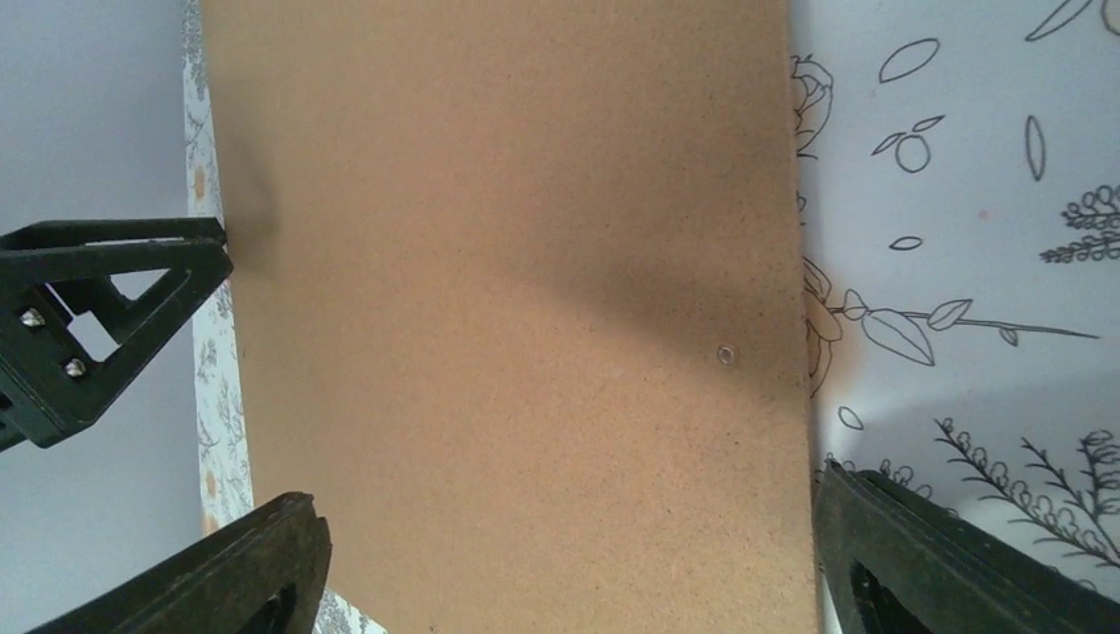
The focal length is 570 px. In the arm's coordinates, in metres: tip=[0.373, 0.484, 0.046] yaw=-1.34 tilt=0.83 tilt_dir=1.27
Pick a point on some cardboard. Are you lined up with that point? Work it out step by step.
Cardboard: at (507, 164)
Spot straight below the gripper: (683, 476)
Gap right in the image: about -0.051 m
Gap up in the image: about 0.072 m
Image right, in the arm's axes = (cos(yaw), sin(yaw)) = (cos(-1.34), sin(-1.34)) = (0.229, -0.973)
Image up, in the arm's axes = (-sin(yaw), cos(yaw)) = (0.973, 0.229)
Move = gap right * image right + gap up * image up = -0.051 * (0.229, -0.973) + 0.072 * (0.973, 0.229) = (0.058, 0.066) m
Goal = tip + move = (0.373, 0.484) + (0.058, 0.066) = (0.431, 0.550) m
Length of the move = sqrt(0.058^2 + 0.066^2) = 0.088 m
Lined up (within 0.02 m)? 0.088 >= 0.02, so no
